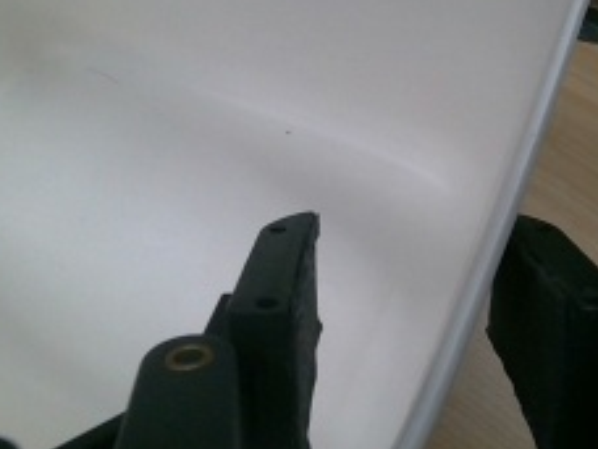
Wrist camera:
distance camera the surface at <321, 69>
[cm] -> Roughly 24.9 cm.
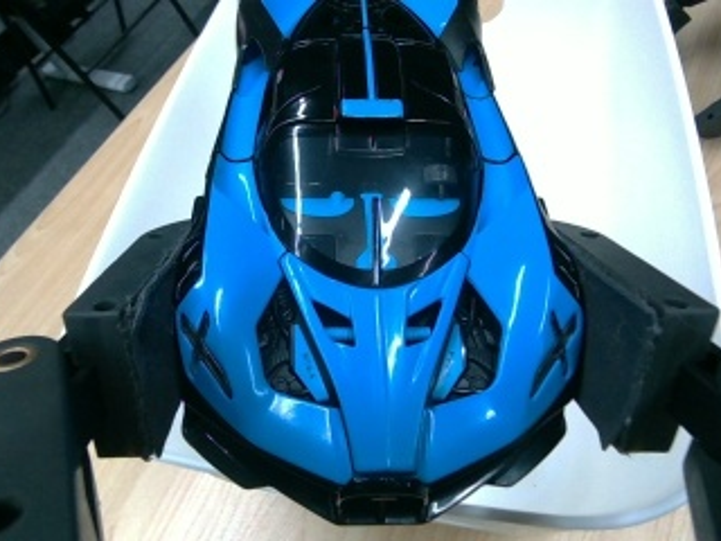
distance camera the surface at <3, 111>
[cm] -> Roughly 177.6 cm.
